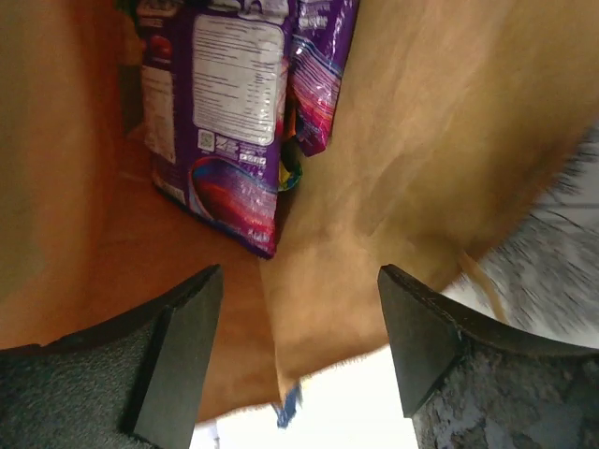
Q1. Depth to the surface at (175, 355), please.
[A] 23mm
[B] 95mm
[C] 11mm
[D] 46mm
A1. B

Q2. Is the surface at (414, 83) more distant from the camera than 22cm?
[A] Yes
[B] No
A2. B

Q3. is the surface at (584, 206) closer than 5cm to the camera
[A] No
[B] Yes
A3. A

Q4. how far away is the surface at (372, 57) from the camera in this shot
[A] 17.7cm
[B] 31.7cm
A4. A

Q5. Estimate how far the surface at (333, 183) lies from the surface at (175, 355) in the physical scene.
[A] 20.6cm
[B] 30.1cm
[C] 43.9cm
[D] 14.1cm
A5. D

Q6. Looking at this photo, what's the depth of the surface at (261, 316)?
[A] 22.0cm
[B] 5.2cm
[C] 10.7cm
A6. A

